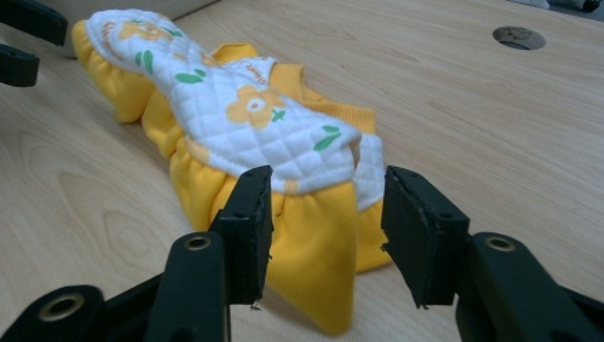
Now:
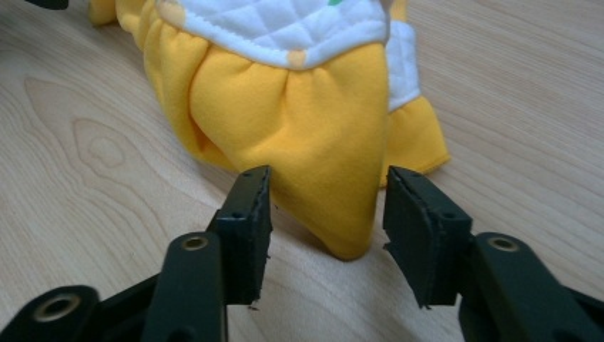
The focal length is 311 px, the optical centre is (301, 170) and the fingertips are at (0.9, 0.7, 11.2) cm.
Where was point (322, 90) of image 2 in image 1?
[310, 212]
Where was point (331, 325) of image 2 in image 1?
out of view
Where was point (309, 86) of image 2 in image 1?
[301, 207]
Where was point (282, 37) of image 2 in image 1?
[280, 171]
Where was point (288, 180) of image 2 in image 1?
[287, 280]
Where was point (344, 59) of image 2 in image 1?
[325, 192]
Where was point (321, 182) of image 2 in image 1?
[311, 283]
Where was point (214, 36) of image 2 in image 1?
[230, 170]
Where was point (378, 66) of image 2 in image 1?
[348, 200]
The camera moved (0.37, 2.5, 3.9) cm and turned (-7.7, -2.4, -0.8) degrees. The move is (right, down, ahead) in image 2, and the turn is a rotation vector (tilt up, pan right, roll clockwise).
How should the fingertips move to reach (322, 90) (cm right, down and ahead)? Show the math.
Match in image 1: (310, 212)
Lens distortion: small
Without the rotation = (310, 212) rotated by (7.7, 2.4, 0.8) degrees = (323, 170)
Shift in y = 170 − 90 = 80 px
Pixels from centre = 170 − 170 = 0 px
Depth = (focal length × move down − pixels from centre × move ahead) ÷ shift = (311 × 2.5 − 0 × 3.9) ÷ 80 = (777.5 − 0) ÷ 80 = 777.5 ÷ 80 = 9.7 cm
Right of the camera = (x − centre x) × depth ÷ focal length = (322 − 301) × 9.7 ÷ 311 = 0.7 cm
Down from the camera = (y − centre y) × depth ÷ focal length = (90 − 170) × 9.7 ÷ 311 = -2.5 cm
Offset = (right, down, depth) − fingertips = (0.7, -2.5, 9.7) − (0.9, 0.7, 11.2) = (-0.2, -3.2, -1.5) cm
Between the fingers? no
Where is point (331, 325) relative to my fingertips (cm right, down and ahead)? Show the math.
Match in image 1: out of view, so can't triangulate
Depth by eye ≈ 10.4 cm
Right of the camera = (x − centre x) × depth ÷ focal length = (331 − 301) × 10.4 ÷ 311 = 1.0 cm
Down from the camera = (y − centre y) × depth ÷ focal length = (325 − 170) × 10.4 ÷ 311 = 5.2 cm
Offset = (right, down, depth) − fingertips = (1.0, 5.2, 10.4) − (0.9, 0.7, 11.2) = (0.1, 4.5, -0.8) cm
Between the fingers? no
